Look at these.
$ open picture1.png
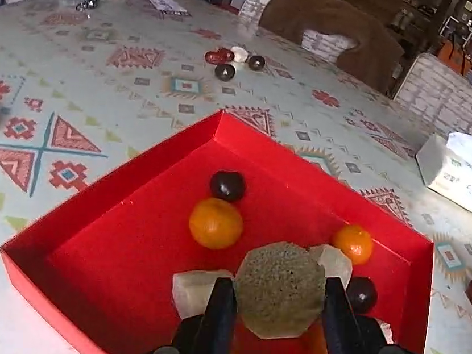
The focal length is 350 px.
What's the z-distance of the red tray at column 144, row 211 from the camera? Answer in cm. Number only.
23.9
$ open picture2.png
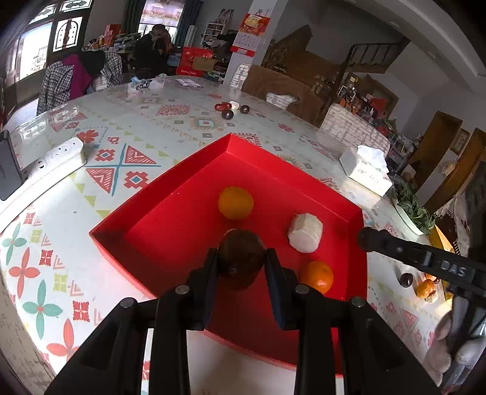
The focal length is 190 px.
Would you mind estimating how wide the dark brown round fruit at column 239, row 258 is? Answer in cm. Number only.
2.8
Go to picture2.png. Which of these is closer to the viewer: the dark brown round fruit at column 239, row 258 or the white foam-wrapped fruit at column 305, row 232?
dark brown round fruit
